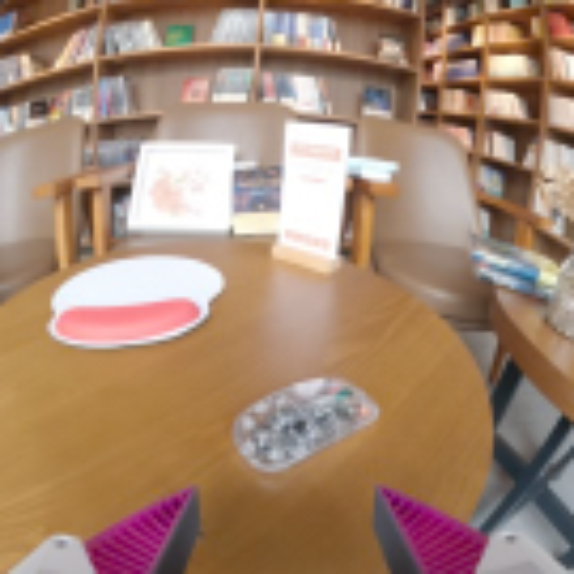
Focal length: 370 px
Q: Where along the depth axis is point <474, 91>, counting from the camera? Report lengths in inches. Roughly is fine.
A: Roughly 117 in
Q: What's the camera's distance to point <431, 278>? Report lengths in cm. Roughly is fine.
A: Roughly 87 cm
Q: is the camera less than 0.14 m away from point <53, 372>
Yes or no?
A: No
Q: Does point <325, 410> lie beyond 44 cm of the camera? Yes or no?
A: No
